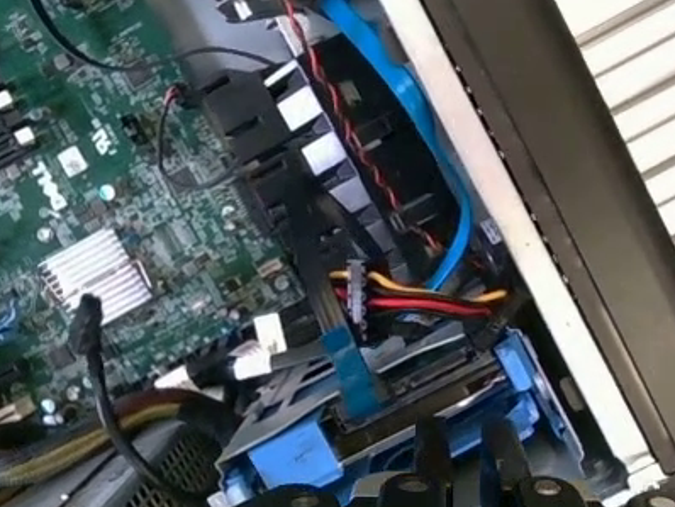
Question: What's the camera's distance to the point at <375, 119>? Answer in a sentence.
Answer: Along the camera's viewing axis, the point at <375, 119> is 10.3 inches out.

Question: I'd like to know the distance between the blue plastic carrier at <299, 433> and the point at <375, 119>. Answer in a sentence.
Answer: Taking depth into account, the blue plastic carrier at <299, 433> and the point at <375, 119> are 4.8 inches apart.

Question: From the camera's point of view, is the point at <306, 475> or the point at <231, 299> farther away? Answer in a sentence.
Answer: As for the point at <231, 299> and the point at <306, 475>, the farther away is the point at <231, 299>.

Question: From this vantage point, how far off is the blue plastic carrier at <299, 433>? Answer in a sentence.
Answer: The z-distance from the camera to the blue plastic carrier at <299, 433> is 9.1 inches.

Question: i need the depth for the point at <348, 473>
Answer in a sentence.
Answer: From where the picture was taken, the point at <348, 473> is about 9.8 inches away.

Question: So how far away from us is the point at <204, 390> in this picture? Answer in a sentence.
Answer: The point at <204, 390> sits 12.8 inches from the camera.

